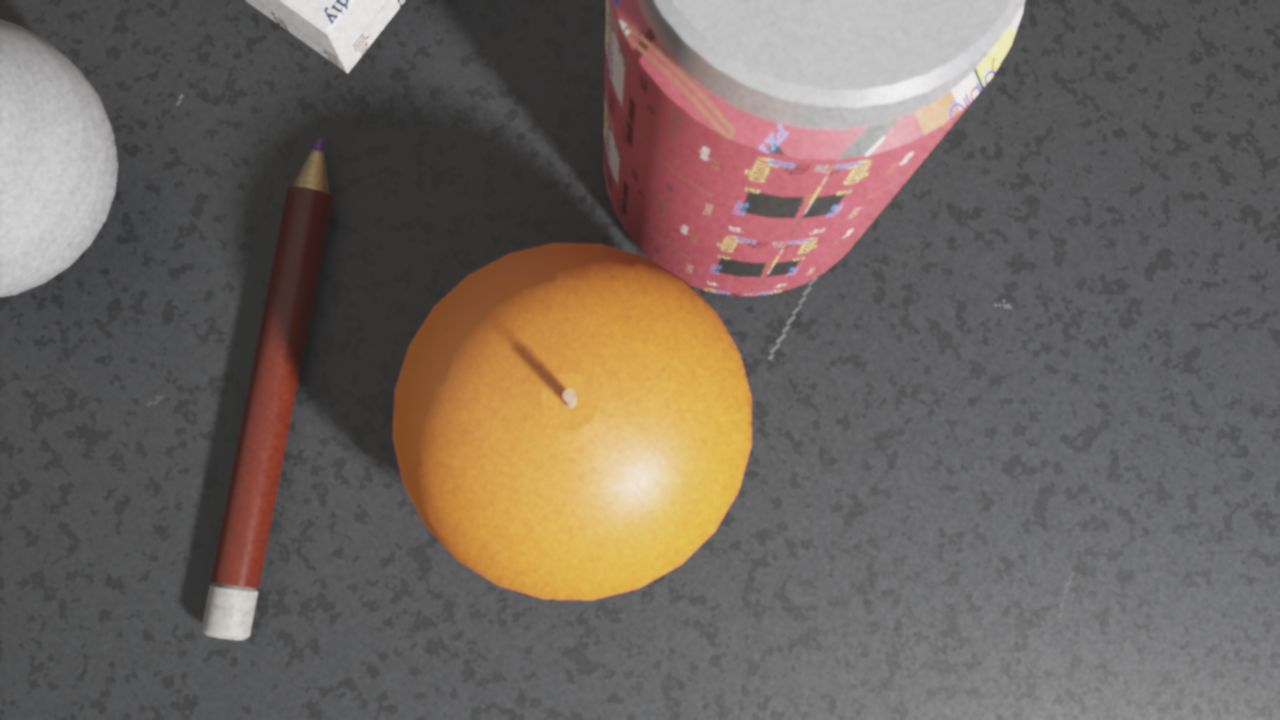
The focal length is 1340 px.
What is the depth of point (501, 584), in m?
0.291
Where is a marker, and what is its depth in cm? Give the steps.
Position in the image: (269, 403)
Edge pixels: (224, 638), (320, 139)
Size in the image = sqrt((320 - 224)^2 + (638 - 139)^2) = 508 px
True size: about 12.6 cm
Depth = focal length * true size / size in the image = 1340 * 12.6 / 508 = 33.2 cm
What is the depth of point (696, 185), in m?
0.258
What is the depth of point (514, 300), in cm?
27.6
